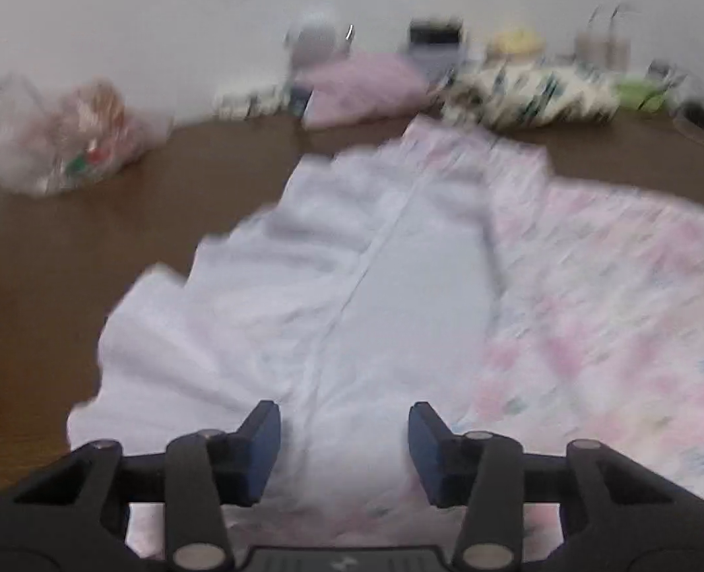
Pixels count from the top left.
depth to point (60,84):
58.2 cm
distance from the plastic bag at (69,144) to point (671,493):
58.9 cm
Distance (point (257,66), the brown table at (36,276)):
43.4 cm
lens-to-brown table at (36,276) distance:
33.6 cm
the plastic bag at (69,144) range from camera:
47.4 cm
